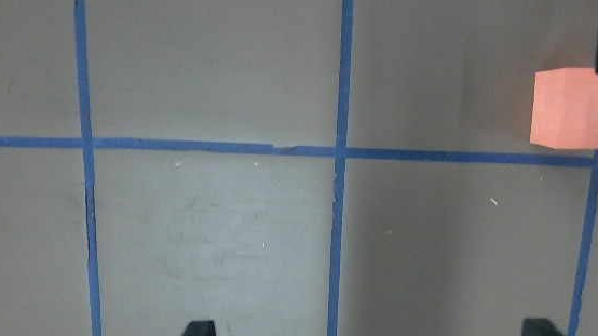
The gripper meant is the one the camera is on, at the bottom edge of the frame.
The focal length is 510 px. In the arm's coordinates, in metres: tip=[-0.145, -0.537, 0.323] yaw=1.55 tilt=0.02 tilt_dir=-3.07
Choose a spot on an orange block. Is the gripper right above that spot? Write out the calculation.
Orange block: pixel (583, 108)
Where the gripper would land: (352, 181)
Gap right in the picture ≈ 0.187 m
Gap up in the picture ≈ 0.064 m
Picture right, in the arm's axes = (cos(yaw), sin(yaw)) = (cos(1.55), sin(1.55)) = (0.021, 1.000)
Picture up, in the arm's axes = (-sin(yaw), cos(yaw)) = (-1.000, 0.021)
Move = gap right × picture right + gap up × picture up = 0.187 × (0.021, 1.000) + 0.064 × (-1.000, 0.021) = (-0.060, 0.188) m
New position = tip + move = (-0.145, -0.537) + (-0.060, 0.188) = (-0.205, -0.349) m
Length of the move = √((-0.060)² + 0.188²) = 0.197 m
Lined up (within 0.02 m)? 0.197 ≥ 0.02, so no
